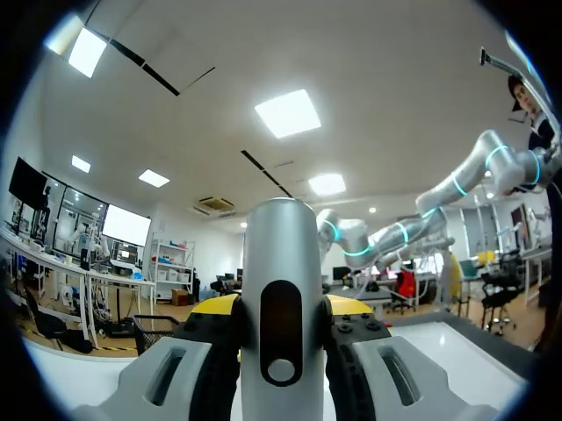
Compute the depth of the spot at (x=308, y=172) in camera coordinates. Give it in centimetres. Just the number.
307.3
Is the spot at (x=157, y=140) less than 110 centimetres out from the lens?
No.
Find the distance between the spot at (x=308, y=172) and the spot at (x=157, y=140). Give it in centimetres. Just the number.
250.9
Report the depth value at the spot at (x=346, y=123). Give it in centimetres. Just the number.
199.0
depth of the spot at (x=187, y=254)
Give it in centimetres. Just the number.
453.8
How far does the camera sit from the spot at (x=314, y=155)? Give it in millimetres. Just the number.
2651
